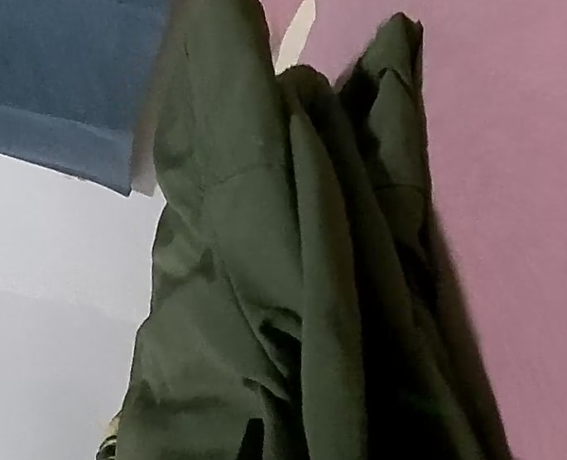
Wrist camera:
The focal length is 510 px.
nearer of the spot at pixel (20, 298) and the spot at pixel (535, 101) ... spot at pixel (535, 101)
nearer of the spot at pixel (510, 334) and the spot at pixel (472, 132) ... spot at pixel (510, 334)
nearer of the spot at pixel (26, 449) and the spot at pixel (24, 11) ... spot at pixel (24, 11)
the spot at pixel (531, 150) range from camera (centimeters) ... 12
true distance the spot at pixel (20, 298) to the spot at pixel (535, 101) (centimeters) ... 163
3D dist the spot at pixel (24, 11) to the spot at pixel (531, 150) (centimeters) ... 87
